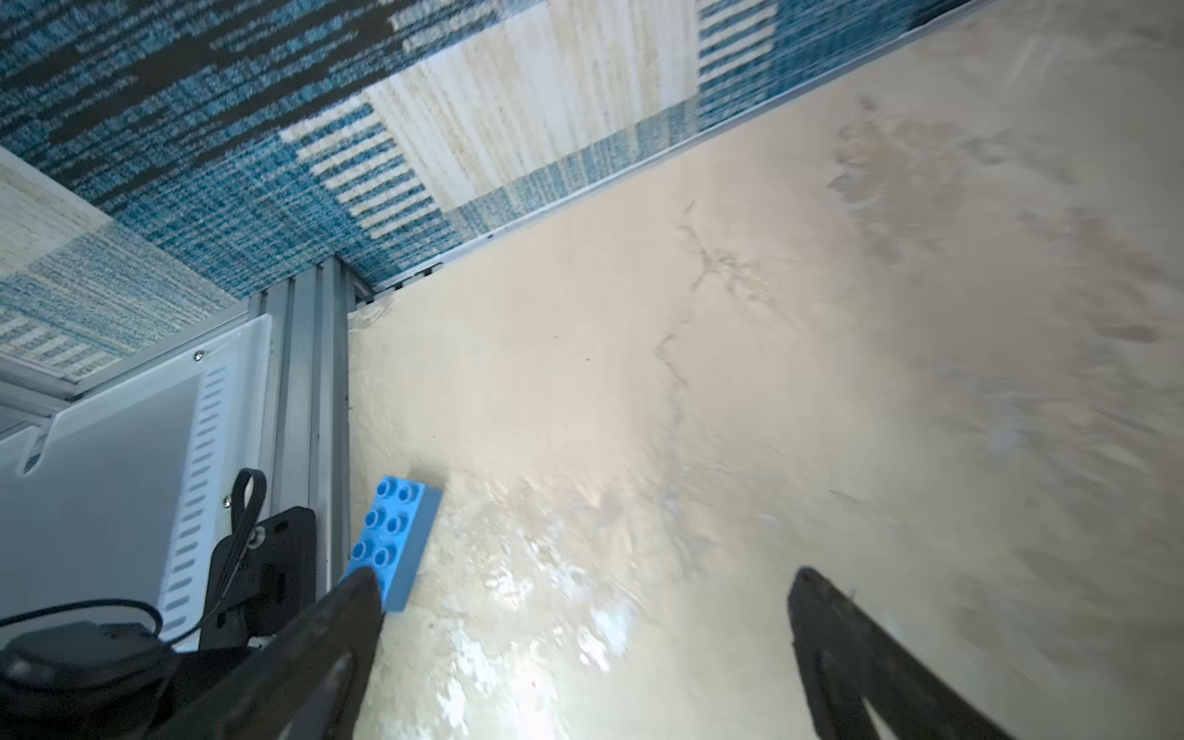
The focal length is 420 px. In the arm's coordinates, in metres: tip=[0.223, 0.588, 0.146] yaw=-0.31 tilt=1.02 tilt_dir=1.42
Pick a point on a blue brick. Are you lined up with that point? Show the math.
Blue brick: pixel (401, 517)
Where the gripper would land if it went straight down: (645, 616)
Error right in the picture ≈ -0.130 m
Error up in the picture ≈ 0.046 m
Picture right, in the arm's axes = (cos(yaw), sin(yaw)) = (cos(-0.31), sin(-0.31)) = (0.952, -0.305)
Picture up, in the arm's axes = (-sin(yaw), cos(yaw)) = (0.305, 0.952)
Move = error right × picture right + error up × picture up = -0.130 × (0.952, -0.305) + 0.046 × (0.305, 0.952) = (-0.110, 0.083) m
Goal = tip + move = (0.223, 0.588) + (-0.110, 0.083) = (0.113, 0.671) m
Distance to move = √((-0.110)² + 0.083²) = 0.138 m
Lined up (within 0.02 m)? 0.138 ≥ 0.02, so no
